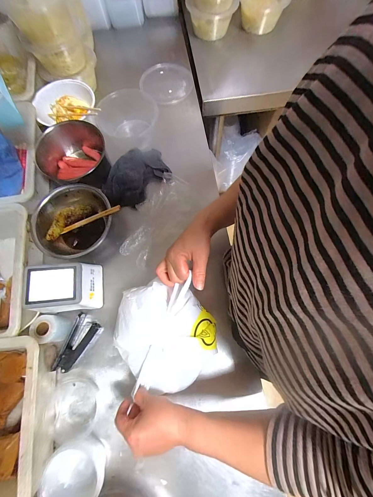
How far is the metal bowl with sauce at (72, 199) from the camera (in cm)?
53.1
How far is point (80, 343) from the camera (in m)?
0.460
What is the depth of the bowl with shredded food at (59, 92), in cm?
60.5
